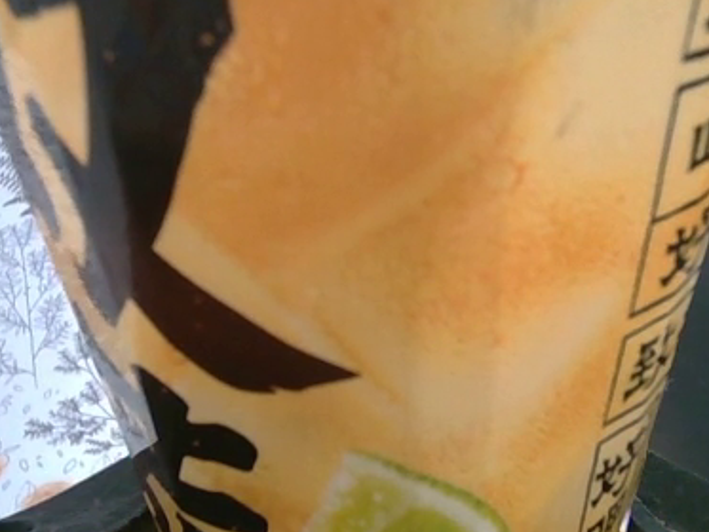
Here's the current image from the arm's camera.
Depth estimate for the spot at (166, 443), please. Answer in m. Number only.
0.064
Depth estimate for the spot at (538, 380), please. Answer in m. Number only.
0.055
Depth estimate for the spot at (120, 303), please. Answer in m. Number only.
0.057
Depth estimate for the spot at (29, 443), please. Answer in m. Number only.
0.470
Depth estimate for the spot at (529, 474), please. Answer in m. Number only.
0.060
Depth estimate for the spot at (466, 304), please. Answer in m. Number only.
0.050
